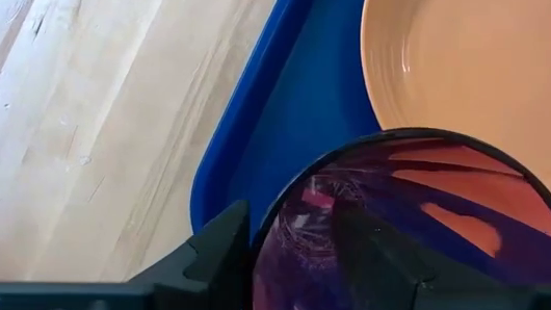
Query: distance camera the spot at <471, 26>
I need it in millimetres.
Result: 251 mm
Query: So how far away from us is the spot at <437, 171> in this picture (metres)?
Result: 0.117 m
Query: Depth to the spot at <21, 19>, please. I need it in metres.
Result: 0.247 m
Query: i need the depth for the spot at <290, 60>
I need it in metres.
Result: 0.252 m
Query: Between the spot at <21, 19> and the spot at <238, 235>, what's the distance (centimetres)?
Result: 27.7 cm
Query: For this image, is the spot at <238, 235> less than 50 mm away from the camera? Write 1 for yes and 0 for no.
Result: 0
